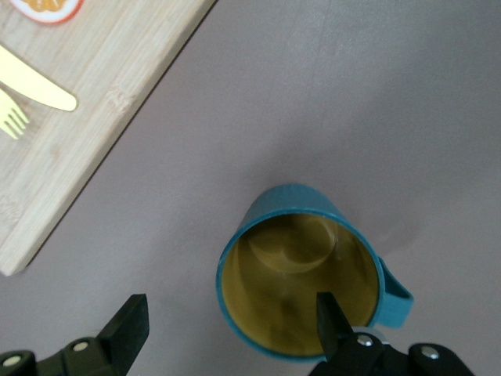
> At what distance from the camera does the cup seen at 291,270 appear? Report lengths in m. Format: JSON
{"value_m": 0.240}
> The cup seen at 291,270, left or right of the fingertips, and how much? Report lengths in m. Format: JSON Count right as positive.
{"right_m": 0.042}
